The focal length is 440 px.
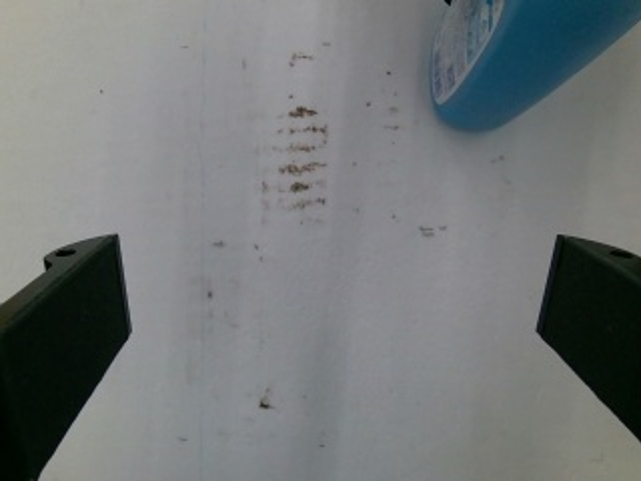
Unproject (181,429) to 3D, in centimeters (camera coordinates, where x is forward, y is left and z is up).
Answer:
(26.8, 8.8, -11.9)

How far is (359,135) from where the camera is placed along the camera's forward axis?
262 millimetres

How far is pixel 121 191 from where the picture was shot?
26.7 cm

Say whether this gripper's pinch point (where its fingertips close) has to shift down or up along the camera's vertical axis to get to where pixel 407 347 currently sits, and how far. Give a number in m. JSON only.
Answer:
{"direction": "down", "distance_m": 0.056}

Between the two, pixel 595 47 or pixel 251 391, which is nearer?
pixel 595 47

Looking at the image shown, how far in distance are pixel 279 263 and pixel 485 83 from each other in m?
0.15

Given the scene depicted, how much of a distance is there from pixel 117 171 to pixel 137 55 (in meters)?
0.07

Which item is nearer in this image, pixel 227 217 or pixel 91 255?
pixel 91 255

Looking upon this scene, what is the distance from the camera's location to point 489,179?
260 mm

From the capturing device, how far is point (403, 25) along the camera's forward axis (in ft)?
0.85

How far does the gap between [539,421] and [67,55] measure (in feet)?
1.20

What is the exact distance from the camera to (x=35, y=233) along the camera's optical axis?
26.9cm

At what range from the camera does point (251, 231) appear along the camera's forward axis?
0.26m

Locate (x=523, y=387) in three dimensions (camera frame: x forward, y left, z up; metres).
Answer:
(0.261, -0.119, -0.086)

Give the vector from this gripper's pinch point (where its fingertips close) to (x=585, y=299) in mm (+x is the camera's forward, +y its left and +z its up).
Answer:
(-24, -51, -4)

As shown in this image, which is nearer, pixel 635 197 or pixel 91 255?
pixel 91 255

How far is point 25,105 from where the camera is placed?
10.56 inches

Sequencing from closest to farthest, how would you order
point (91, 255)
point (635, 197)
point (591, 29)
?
1. point (91, 255)
2. point (591, 29)
3. point (635, 197)

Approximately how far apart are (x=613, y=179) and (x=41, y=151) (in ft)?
1.14

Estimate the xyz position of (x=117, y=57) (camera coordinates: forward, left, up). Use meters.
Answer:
(0.266, 0.129, 0.116)

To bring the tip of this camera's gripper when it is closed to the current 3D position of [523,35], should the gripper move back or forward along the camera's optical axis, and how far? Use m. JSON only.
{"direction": "forward", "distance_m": 0.038}

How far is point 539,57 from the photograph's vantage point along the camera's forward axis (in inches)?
6.23

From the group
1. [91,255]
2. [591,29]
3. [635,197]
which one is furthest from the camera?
[635,197]

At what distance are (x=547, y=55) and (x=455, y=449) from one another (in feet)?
0.71

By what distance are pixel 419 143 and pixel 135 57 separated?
18.4 centimetres

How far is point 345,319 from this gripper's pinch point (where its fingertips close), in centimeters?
15.5

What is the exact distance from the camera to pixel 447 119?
24.9 centimetres
